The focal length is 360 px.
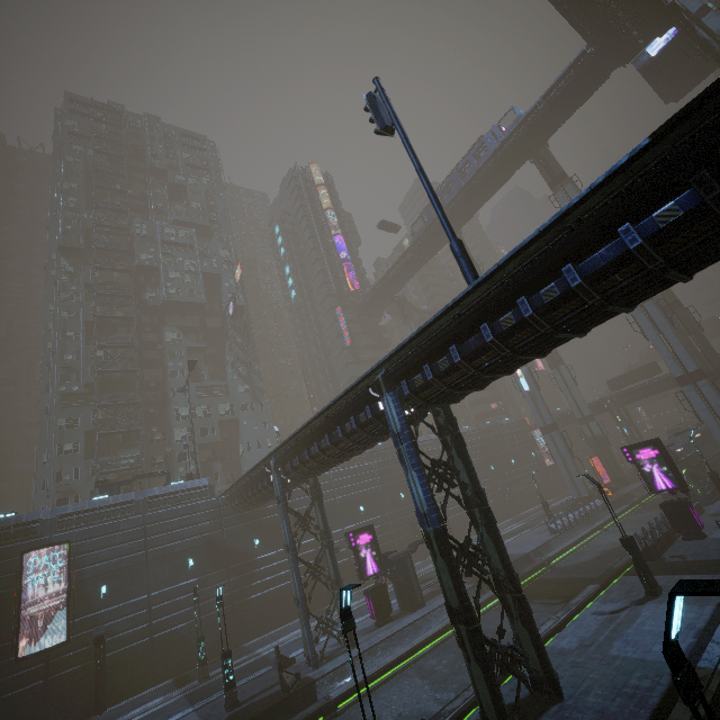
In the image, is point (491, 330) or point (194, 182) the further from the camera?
point (194, 182)

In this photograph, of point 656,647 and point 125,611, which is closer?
point 656,647

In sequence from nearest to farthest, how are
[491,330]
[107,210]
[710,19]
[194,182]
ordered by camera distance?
1. [491,330]
2. [710,19]
3. [107,210]
4. [194,182]

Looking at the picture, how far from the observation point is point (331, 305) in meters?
69.7

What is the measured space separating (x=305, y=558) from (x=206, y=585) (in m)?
9.05

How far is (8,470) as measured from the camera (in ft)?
202

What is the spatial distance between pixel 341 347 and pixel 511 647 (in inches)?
2240

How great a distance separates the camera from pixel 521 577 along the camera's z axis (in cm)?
2647

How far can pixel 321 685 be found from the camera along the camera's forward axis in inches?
741

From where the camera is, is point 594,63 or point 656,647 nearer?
point 656,647

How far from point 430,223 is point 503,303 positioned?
1875 inches

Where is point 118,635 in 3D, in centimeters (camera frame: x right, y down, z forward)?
(-1763, 2009, 2630)

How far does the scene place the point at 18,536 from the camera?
26375 mm

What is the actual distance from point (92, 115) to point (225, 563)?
7441cm

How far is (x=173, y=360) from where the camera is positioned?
170 ft

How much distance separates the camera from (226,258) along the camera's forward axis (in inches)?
2404

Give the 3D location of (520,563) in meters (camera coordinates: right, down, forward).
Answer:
(13.16, 16.68, 29.56)

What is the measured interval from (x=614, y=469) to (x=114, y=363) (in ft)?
224

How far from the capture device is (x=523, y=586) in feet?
85.8

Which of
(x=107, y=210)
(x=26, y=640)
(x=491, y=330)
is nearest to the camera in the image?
(x=491, y=330)

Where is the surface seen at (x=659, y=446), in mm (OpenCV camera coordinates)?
(19272, 5532, 23141)

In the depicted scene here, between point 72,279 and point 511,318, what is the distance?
60.4 meters

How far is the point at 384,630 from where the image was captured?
22.9 metres
